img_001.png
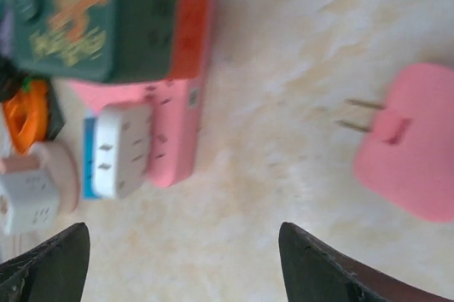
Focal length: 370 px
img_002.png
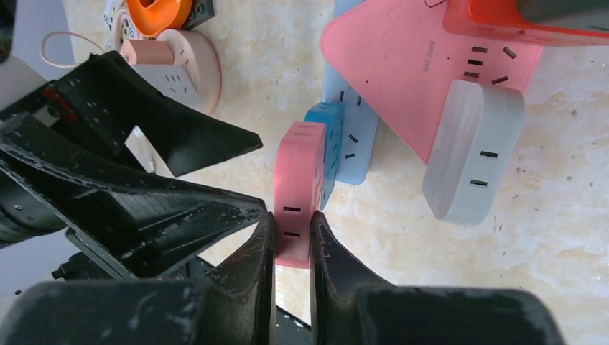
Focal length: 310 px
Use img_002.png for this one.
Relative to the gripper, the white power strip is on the right.
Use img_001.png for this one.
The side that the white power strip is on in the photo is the left.
